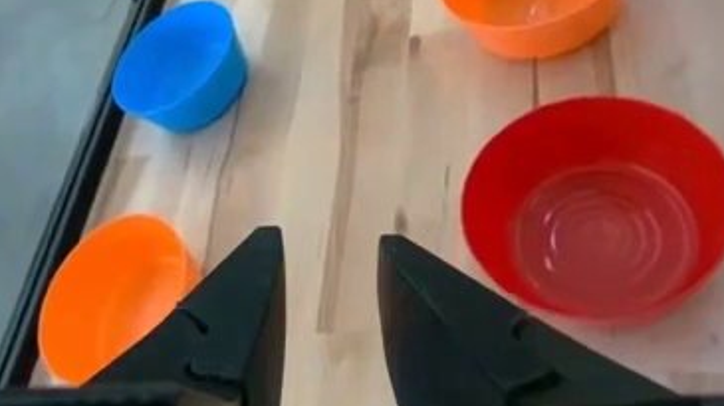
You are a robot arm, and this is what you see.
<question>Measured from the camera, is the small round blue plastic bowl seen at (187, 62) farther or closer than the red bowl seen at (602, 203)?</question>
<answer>farther</answer>
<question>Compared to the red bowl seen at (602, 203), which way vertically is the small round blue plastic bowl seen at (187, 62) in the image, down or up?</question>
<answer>up</answer>
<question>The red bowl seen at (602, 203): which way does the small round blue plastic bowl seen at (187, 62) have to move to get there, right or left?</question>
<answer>right</answer>
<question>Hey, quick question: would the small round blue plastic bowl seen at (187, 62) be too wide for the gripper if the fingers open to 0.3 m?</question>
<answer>No.</answer>
